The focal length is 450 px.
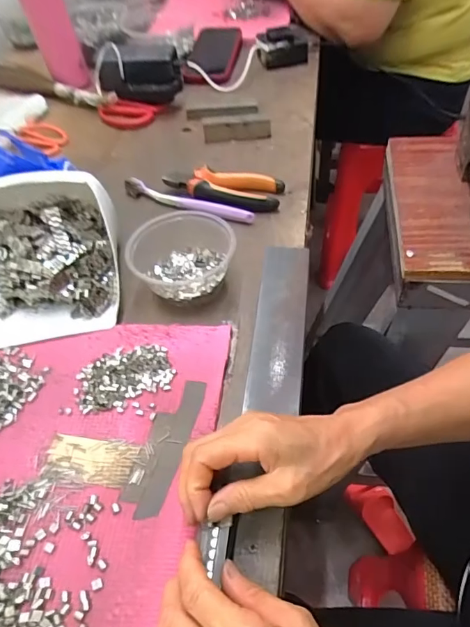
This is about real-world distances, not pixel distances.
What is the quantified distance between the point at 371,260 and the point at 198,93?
0.412 meters

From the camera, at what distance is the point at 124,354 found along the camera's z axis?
423 millimetres

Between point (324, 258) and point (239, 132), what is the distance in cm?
80.6

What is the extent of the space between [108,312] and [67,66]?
0.563 meters

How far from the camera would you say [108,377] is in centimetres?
40.6

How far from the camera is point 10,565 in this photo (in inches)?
12.20

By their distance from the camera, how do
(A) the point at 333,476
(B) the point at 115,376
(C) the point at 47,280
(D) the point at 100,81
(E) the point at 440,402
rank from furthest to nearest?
(D) the point at 100,81 > (C) the point at 47,280 > (B) the point at 115,376 > (E) the point at 440,402 > (A) the point at 333,476

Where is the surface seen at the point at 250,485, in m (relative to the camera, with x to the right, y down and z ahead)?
(0.011, 0.117, 0.287)

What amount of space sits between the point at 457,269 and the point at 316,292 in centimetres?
94.2

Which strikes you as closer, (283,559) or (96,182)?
(283,559)

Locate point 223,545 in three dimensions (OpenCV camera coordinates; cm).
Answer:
(-0.7, 15.9, 28.6)

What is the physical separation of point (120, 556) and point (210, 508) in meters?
0.080

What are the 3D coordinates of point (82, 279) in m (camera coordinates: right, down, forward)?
(-0.150, -0.029, 0.473)

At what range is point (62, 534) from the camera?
0.321 m

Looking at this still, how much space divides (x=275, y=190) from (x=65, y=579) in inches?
18.59

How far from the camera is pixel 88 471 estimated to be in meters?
0.355

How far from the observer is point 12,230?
0.495m

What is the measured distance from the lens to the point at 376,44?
922 mm

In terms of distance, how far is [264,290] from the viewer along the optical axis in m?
0.472

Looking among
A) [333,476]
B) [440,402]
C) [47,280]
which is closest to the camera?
[333,476]

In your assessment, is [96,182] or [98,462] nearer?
[98,462]

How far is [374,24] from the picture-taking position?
888mm

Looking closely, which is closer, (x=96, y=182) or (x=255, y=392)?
(x=255, y=392)
